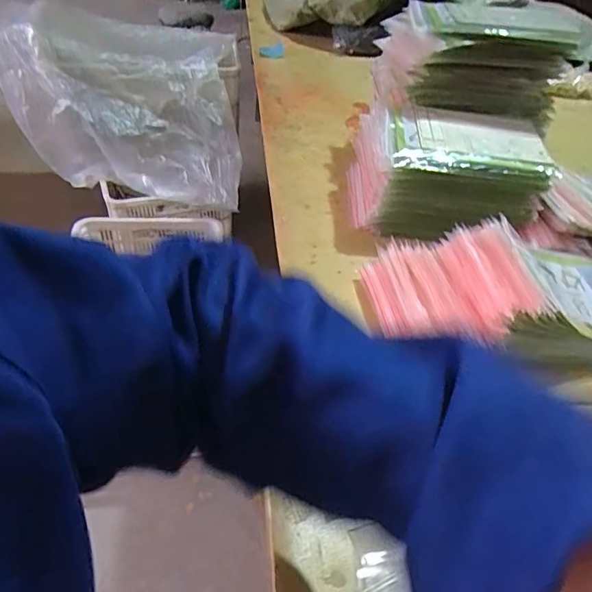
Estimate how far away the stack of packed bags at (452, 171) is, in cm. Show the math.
Edge pixels: (351, 166), (548, 188)
Real size ~ 29.4 cm
Size in the image = sqrt((548 - 351)**2 + (188 - 166)**2) = 198 px
Focal length ~ 490 px
Distance from the camera = focal length * real size / size in the image = 490 * 29.4 / 198 = 72.8 cm
